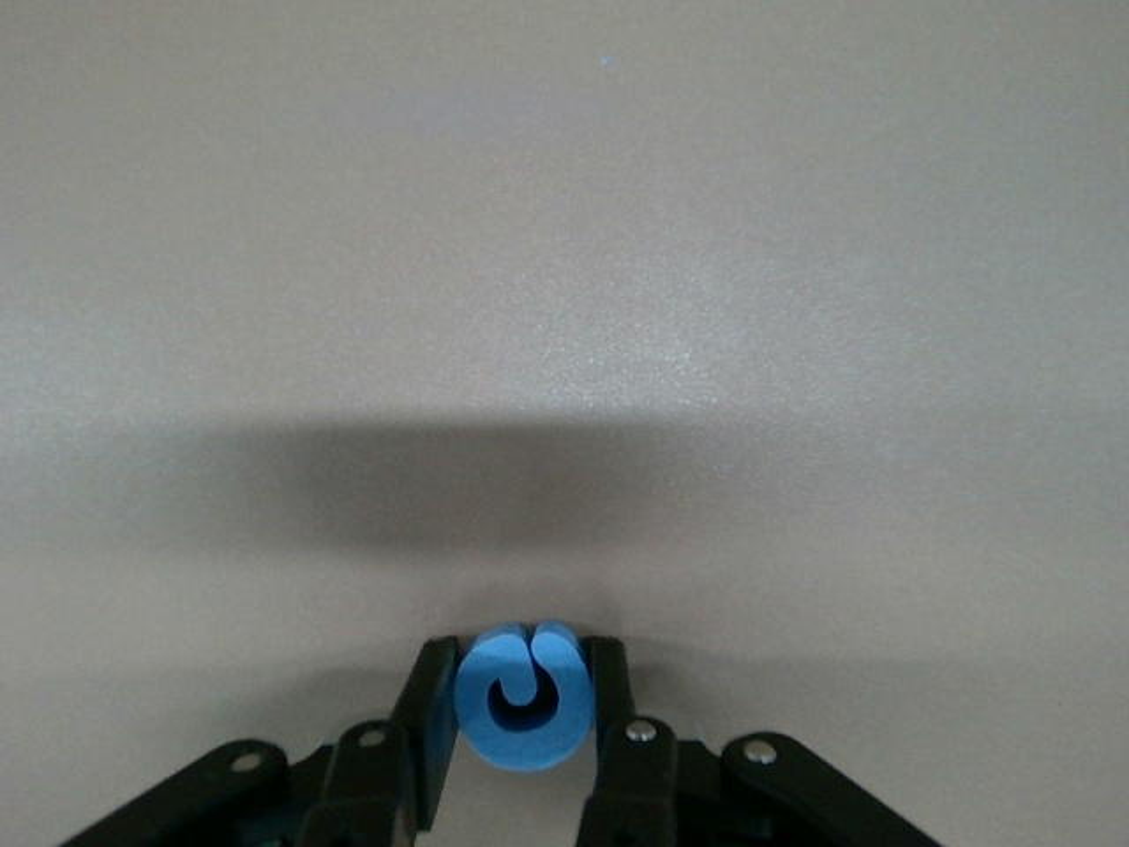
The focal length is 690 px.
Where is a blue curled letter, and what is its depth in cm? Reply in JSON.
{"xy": [521, 699], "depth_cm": 14.8}
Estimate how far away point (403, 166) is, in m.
0.156
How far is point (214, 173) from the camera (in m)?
0.157
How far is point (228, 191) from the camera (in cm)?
15.7
